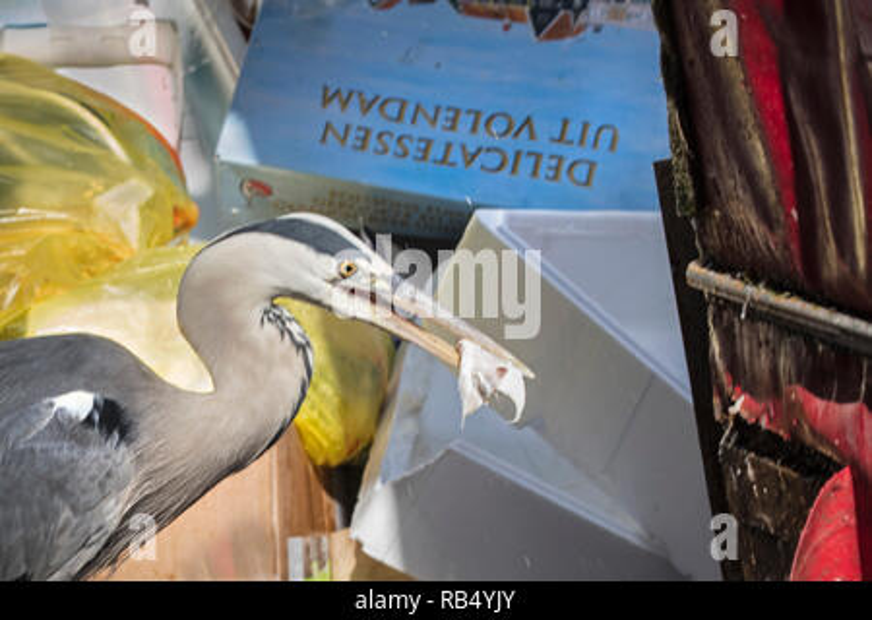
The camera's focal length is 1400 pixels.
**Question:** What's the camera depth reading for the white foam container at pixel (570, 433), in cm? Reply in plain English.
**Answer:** Depth: 98.7 cm.

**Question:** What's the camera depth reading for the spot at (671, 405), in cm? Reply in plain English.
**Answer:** Depth: 94.3 cm.

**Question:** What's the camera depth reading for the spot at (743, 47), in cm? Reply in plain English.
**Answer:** Depth: 66.4 cm.

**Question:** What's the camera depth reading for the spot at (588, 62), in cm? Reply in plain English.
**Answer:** Depth: 114.2 cm.

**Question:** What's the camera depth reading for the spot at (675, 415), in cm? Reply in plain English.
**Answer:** Depth: 94.5 cm.

